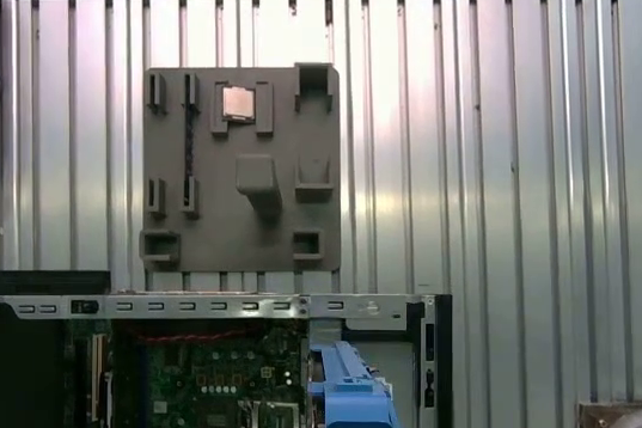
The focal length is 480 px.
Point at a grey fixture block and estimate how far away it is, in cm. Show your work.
Pixel: (243, 141)
Edge pixels: (240, 68), (240, 270)
Apparent size = 270 - 68 = 202 px
Real size ≈ 21.6 cm
Distance from the camera = focal length · real size / apparent size = 480 · 21.6 / 202 = 51.3 cm
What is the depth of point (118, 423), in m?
0.42
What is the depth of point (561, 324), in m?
0.51
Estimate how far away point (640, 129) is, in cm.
52.2
